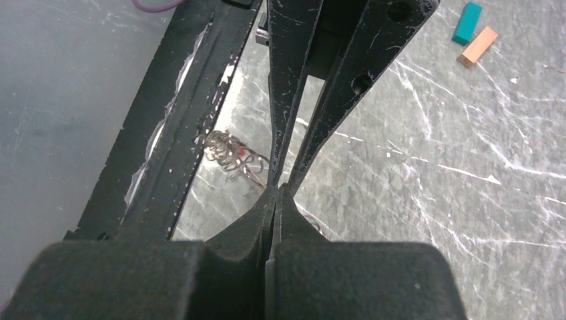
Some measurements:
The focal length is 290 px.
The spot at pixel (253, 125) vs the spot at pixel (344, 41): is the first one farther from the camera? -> Yes
